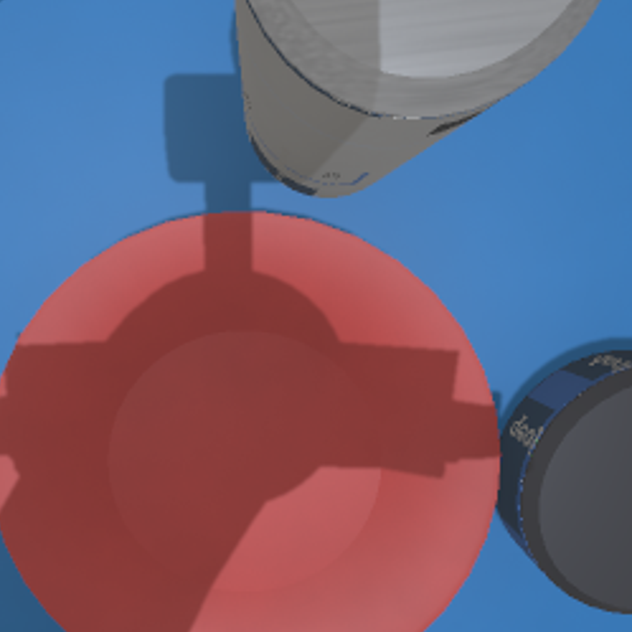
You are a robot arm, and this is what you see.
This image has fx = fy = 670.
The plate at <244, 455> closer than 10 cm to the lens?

No.

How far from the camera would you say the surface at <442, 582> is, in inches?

9.0 in.

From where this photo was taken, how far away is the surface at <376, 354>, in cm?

22.6 cm.

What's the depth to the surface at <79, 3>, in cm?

21.9 cm.

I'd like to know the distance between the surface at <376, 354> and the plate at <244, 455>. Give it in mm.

58 mm.

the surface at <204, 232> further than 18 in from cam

No.

